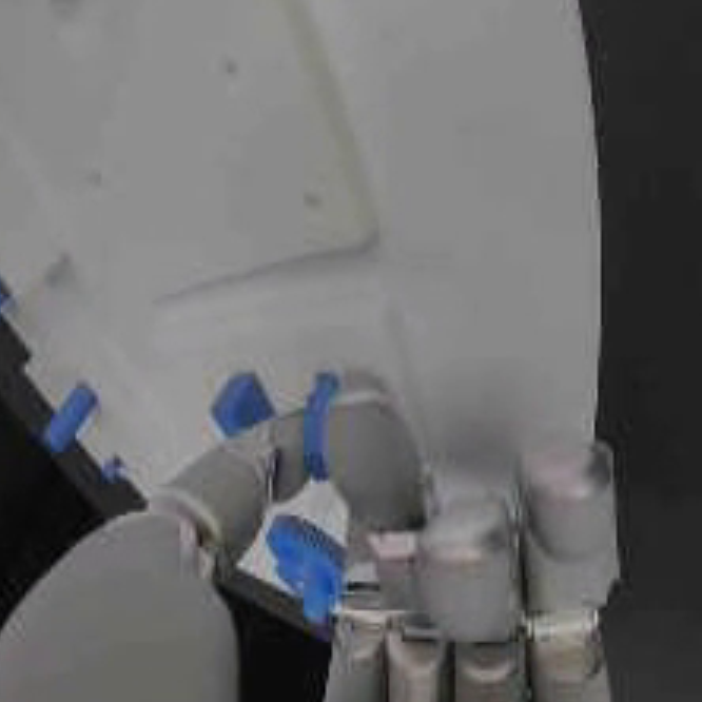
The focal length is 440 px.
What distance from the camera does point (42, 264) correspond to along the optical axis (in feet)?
0.59

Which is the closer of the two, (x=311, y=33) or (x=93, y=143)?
(x=311, y=33)

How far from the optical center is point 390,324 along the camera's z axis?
0.11m

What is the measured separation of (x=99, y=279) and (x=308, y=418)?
121 millimetres

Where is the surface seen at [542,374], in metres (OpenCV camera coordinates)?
(0.049, 0.003, 0.106)

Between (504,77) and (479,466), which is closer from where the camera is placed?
(504,77)

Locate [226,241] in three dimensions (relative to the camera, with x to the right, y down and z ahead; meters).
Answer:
(-0.034, -0.026, 0.120)

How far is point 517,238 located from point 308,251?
0.05 m

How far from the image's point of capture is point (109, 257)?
164 mm

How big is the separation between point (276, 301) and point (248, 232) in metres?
0.02

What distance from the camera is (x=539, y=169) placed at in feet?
0.28

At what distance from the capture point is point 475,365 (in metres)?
0.12

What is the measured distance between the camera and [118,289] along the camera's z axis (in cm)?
17.3

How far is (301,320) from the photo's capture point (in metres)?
0.13

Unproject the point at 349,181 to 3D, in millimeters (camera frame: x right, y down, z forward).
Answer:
(0, -30, 96)

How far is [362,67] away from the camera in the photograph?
0.09 metres

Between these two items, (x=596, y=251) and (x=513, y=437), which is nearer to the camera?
(x=596, y=251)

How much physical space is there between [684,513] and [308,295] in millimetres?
130

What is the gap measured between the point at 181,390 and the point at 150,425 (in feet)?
0.20

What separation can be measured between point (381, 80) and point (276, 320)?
0.211 feet

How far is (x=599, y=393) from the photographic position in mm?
112
